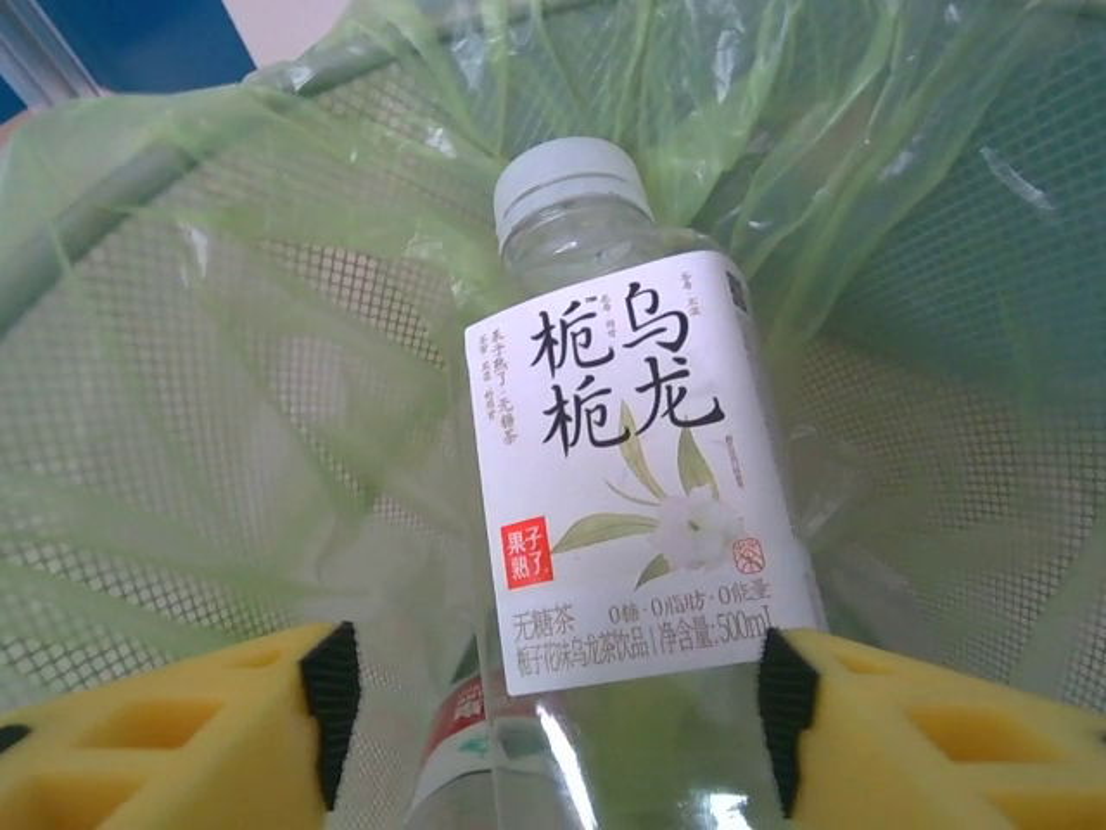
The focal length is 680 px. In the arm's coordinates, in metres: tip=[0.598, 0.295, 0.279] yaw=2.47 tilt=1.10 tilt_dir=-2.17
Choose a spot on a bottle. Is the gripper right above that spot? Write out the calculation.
Bottle: pixel (647, 552)
Spot straight below the gripper: (583, 711)
Offset right in the picture: about 0.014 m
Offset up in the picture: about 0.025 m
Picture right, in the arm's axes = (cos(yaw), sin(yaw)) = (cos(2.47), sin(2.47)) = (-0.783, 0.622)
Picture up, in the arm's axes = (-sin(yaw), cos(yaw)) = (-0.622, -0.783)
Move = offset right * picture right + offset up * picture up = 0.014 * (-0.783, 0.622) + 0.025 * (-0.622, -0.783) = (-0.027, -0.011) m
New position = tip + move = (0.598, 0.295) + (-0.027, -0.011) = (0.571, 0.284) m
Length of the move = sqrt((-0.027)^2 + (-0.011)^2) = 0.029 m
Lined up (within 0.02 m)? 0.029 >= 0.02, so no
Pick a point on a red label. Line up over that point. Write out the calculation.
Red label: pixel (527, 561)
Spot straight below the gripper: (583, 711)
Offset right in the picture: about -0.010 m
Offset up in the picture: about 0.027 m
Picture right, in the arm's axes = (cos(yaw), sin(yaw)) = (cos(2.47), sin(2.47)) = (-0.783, 0.622)
Picture up, in the arm's axes = (-sin(yaw), cos(yaw)) = (-0.622, -0.783)
Move = offset right * picture right + offset up * picture up = -0.010 * (-0.783, 0.622) + 0.027 * (-0.622, -0.783) = (-0.009, -0.027) m
New position = tip + move = (0.598, 0.295) + (-0.009, -0.027) = (0.589, 0.268) m
Length of the move = sqrt((-0.009)^2 + (-0.027)^2) = 0.028 m
Lined up before moving (within 0.02 m)? 0.028 >= 0.02, so no
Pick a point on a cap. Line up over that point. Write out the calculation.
Cap: pixel (565, 168)
Spot straight below the gripper: (583, 711)
Offset right in the picture: about 0.001 m
Offset up in the picture: about 0.119 m
Picture right, in the arm's axes = (cos(yaw), sin(yaw)) = (cos(2.47), sin(2.47)) = (-0.783, 0.622)
Picture up, in the arm's axes = (-sin(yaw), cos(yaw)) = (-0.622, -0.783)
Move = offset right * picture right + offset up * picture up = 0.001 * (-0.783, 0.622) + 0.119 * (-0.622, -0.783) = (-0.075, -0.093) m
New position = tip + move = (0.598, 0.295) + (-0.075, -0.093) = (0.523, 0.202) m
Length of the move = sqrt((-0.075)^2 + (-0.093)^2) = 0.119 m
Lined up before moving (within 0.02 m)? 0.119 >= 0.02, so no
